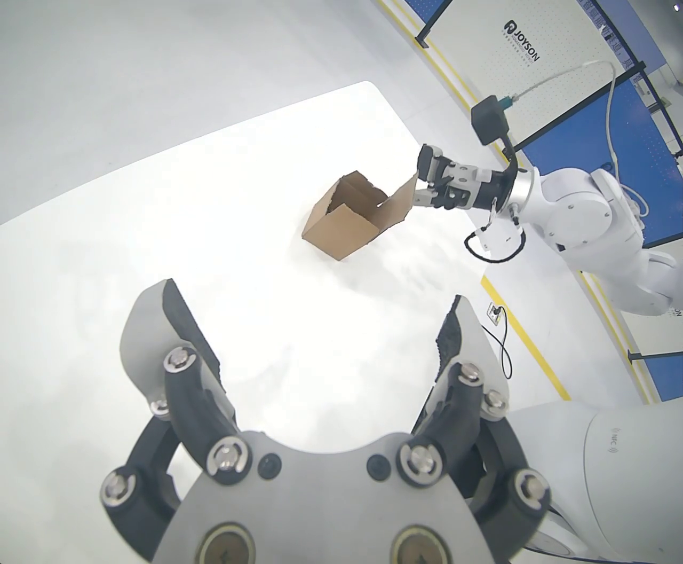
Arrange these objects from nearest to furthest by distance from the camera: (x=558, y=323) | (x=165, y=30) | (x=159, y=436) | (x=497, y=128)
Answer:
(x=159, y=436) < (x=497, y=128) < (x=165, y=30) < (x=558, y=323)

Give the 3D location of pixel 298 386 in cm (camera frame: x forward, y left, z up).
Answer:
(36.2, 4.1, -14.2)

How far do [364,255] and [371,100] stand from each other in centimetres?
44.4

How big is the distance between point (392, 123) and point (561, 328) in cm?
254.2

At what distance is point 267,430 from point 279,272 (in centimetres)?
21.9

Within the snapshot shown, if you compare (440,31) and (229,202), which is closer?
(229,202)

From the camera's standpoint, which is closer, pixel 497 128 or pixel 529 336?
pixel 497 128

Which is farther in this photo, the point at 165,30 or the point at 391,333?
the point at 165,30

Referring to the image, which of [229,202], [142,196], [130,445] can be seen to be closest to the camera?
[130,445]

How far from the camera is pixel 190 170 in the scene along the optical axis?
36.2cm

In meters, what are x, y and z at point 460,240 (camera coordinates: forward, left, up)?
(0.669, -0.354, 0.123)

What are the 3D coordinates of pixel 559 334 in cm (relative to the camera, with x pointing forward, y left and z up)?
(208.7, -199.8, -40.9)

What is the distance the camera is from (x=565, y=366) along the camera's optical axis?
201.0 centimetres

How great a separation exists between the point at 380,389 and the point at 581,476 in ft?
1.026

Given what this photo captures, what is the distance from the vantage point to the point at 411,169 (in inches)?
25.20

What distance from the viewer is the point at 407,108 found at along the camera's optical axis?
1925mm

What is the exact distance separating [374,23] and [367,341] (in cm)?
291.0

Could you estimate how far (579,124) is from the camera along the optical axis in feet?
6.683

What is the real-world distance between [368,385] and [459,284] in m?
0.365

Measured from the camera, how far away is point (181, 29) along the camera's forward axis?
114.8 centimetres

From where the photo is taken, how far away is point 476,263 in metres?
0.682

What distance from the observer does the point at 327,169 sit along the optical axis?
50.0cm

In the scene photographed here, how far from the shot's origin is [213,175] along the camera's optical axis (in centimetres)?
37.8
